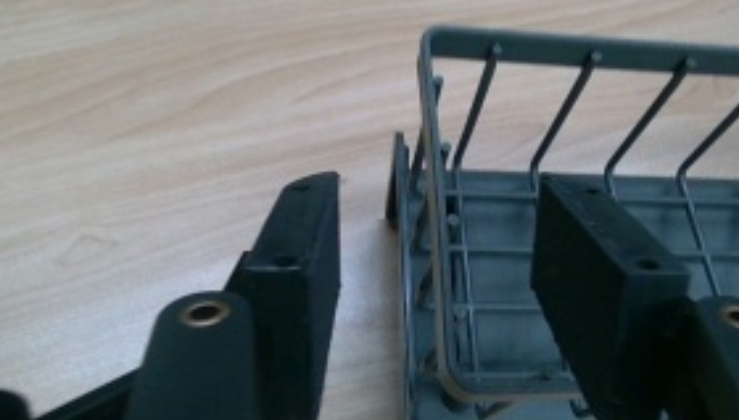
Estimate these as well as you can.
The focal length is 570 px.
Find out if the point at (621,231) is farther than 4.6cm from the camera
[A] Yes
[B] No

[A]

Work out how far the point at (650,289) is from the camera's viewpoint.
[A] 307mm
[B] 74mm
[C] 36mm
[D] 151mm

[B]

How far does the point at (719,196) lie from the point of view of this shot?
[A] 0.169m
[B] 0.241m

[B]

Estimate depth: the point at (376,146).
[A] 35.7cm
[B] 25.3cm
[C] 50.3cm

[B]

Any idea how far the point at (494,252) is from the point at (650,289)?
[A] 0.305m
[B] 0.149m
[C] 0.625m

[B]

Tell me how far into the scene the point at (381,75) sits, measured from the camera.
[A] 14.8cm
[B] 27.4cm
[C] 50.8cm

[B]

